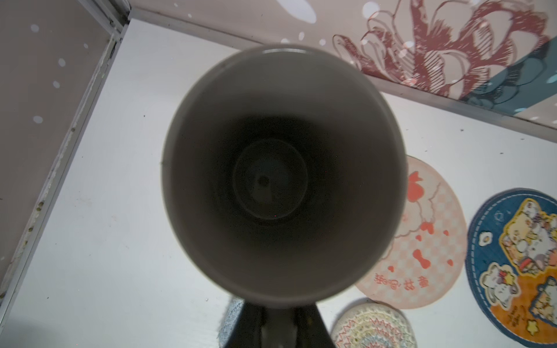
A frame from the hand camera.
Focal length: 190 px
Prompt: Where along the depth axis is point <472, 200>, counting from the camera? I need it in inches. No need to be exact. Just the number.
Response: 10

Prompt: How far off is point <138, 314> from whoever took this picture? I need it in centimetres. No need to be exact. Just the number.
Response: 22

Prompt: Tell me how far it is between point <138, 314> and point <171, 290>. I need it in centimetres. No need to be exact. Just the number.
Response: 4

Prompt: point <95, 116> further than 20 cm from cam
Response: Yes

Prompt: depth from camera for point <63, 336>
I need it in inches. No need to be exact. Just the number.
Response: 9

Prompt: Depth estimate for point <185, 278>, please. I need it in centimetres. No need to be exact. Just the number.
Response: 23

